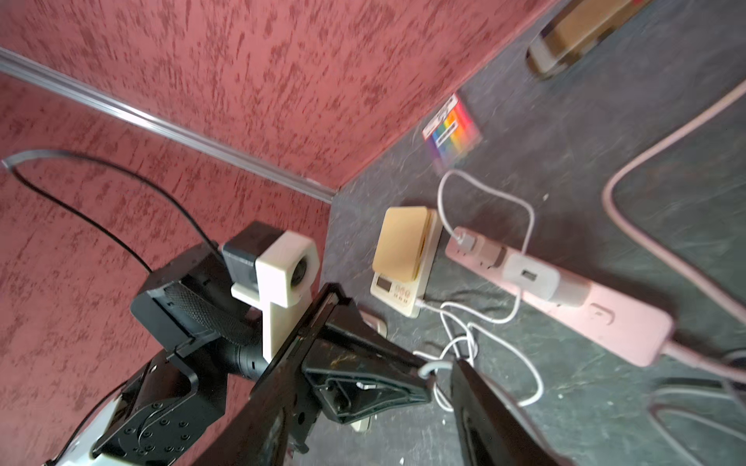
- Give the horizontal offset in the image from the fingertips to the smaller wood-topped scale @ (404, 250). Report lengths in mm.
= 61 to the right
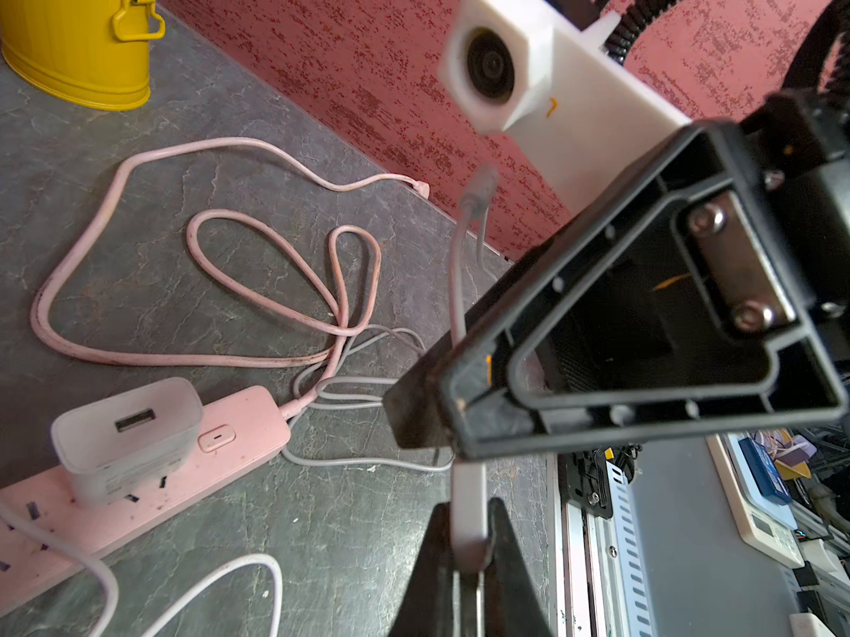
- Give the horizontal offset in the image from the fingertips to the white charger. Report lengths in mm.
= 141 to the left
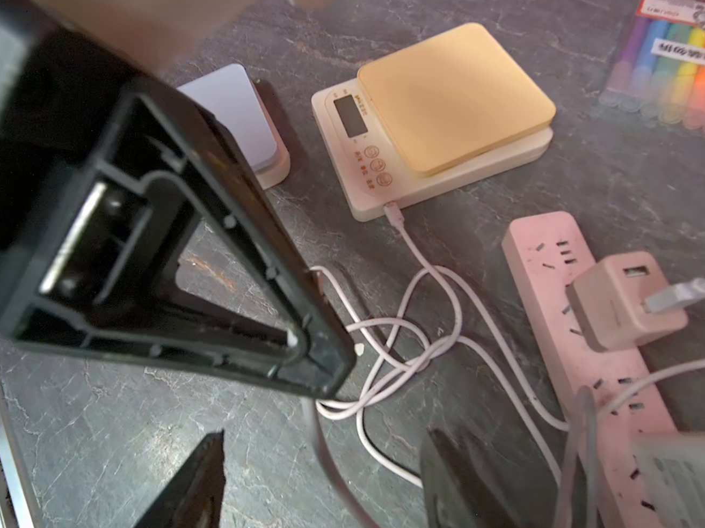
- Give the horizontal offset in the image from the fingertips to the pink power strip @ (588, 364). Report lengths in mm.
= 159 to the right
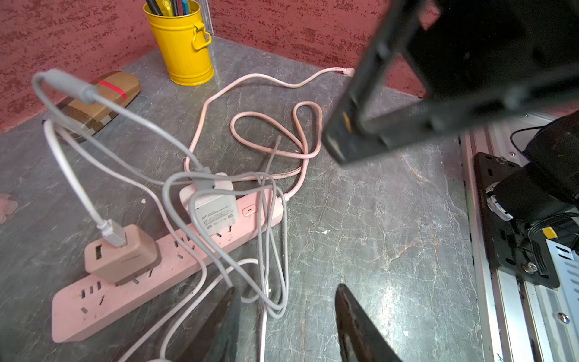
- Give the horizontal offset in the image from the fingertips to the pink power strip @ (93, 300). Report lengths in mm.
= 179 to the left
